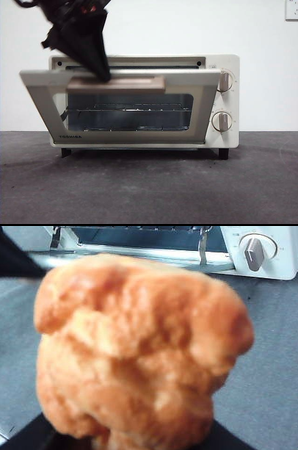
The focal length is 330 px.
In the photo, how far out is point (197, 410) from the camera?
0.251ft

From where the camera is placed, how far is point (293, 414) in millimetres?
332

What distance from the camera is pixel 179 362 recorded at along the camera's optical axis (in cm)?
7.5

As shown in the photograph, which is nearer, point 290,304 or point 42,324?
point 42,324

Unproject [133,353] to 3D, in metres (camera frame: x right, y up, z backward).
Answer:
(-0.003, -0.003, -0.071)

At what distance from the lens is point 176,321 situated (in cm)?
7.2

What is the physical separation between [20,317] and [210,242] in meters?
0.35

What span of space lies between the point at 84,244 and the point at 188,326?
0.48m

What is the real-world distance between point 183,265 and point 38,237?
0.39m

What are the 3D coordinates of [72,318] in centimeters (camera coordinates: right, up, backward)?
(-1.7, 0.4, -7.4)

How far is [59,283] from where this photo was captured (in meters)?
0.07

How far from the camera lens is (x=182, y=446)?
7.7 cm

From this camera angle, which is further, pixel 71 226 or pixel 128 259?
pixel 71 226

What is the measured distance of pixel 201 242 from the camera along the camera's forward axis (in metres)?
0.39

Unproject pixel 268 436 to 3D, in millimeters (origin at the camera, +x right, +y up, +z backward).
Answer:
(112, -92, -330)

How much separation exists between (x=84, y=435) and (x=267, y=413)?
0.30 meters

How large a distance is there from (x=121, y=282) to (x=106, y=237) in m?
0.47

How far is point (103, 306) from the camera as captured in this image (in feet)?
0.23

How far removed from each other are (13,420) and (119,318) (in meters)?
0.44

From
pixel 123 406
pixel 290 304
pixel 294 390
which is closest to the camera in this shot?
pixel 123 406

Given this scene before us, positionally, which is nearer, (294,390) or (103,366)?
(103,366)

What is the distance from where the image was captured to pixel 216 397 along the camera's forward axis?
366mm

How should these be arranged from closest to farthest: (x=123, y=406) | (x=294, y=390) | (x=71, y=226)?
(x=123, y=406), (x=294, y=390), (x=71, y=226)
